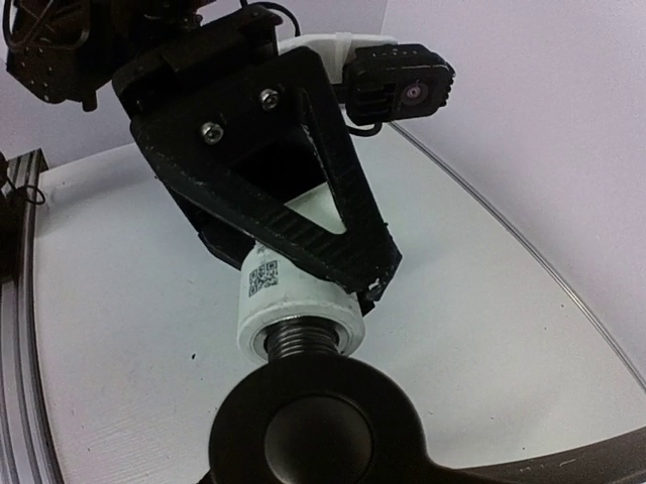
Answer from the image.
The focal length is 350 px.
### Please tell me the depth of the QR label at [263, 277] as seen from the camera. (Unit: centimetres)
9.9 cm

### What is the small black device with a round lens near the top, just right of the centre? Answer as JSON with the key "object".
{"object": "camera"}

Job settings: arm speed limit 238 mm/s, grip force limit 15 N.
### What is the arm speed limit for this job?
238 mm/s

### is the camera less than 5 cm away from the surface at [324, 226]
Reply YES or NO.
NO

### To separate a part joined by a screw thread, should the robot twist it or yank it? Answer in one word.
Twist

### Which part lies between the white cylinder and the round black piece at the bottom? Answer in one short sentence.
A threaded metal section is between the white cylinder and the round black piece.

